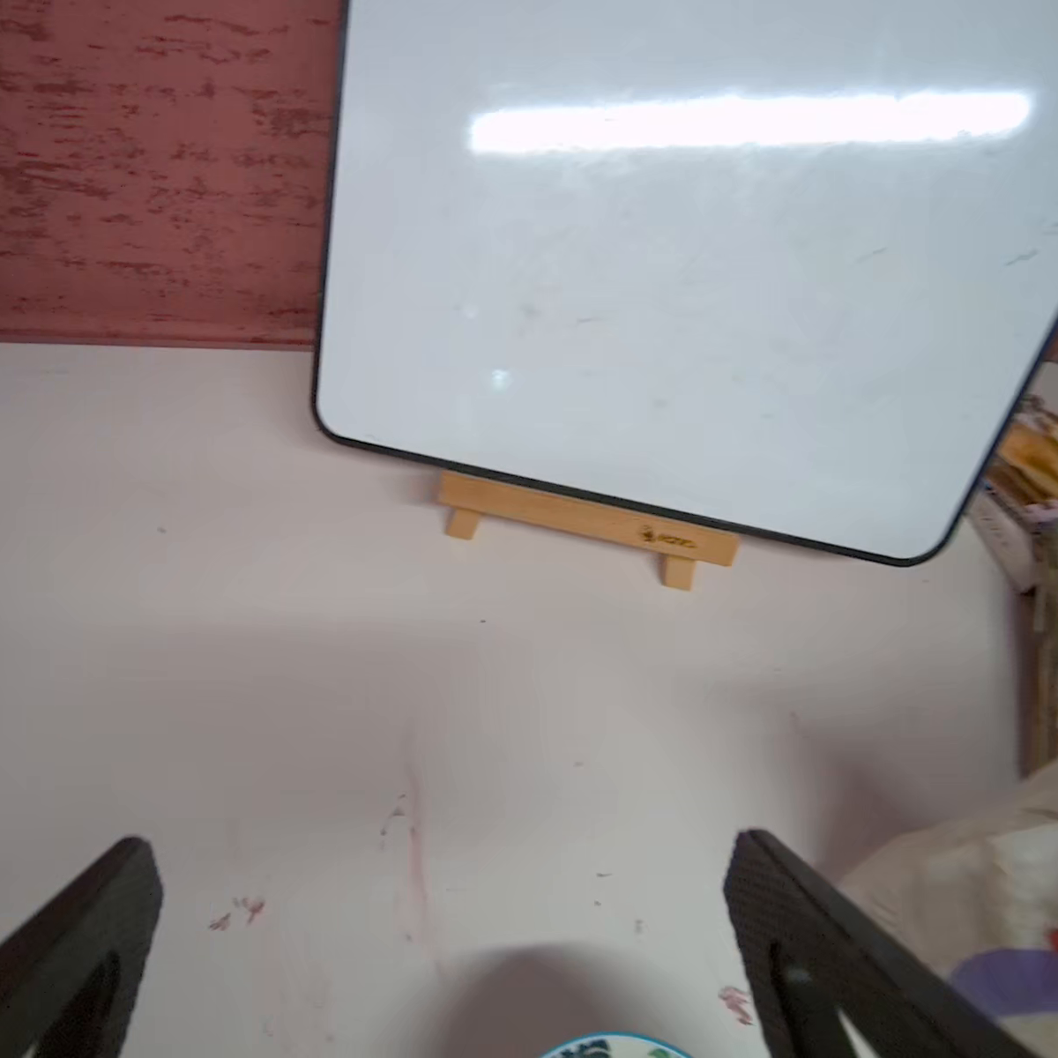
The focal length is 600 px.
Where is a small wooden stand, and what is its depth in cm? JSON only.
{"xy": [688, 545], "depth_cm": 37.4}
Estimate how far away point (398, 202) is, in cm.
34.7
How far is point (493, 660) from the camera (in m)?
0.370
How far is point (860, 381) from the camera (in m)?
0.348
